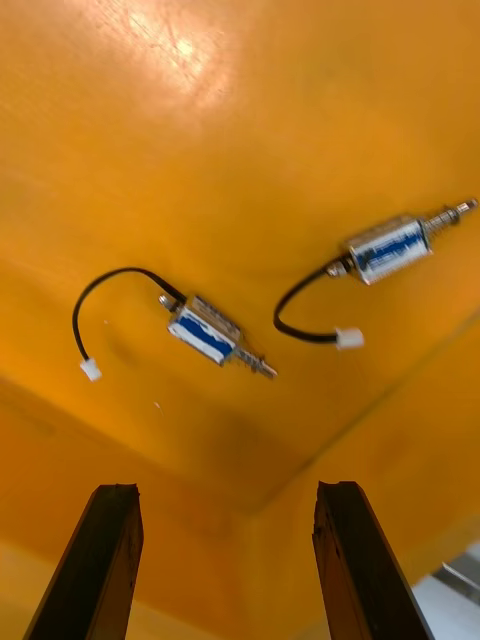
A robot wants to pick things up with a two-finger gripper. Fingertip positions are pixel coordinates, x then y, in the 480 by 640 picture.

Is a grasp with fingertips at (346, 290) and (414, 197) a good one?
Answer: Yes

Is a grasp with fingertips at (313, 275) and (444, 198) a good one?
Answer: Yes

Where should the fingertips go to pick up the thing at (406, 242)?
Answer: [[363, 203], [396, 282]]

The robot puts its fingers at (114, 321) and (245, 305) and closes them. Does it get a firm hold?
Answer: No

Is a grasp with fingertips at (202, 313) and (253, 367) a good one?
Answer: No

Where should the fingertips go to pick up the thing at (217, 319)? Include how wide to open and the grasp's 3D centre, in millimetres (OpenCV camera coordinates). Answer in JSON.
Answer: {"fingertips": [[186, 361], [239, 298]], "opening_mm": 39, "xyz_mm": [-8, 9, 177]}

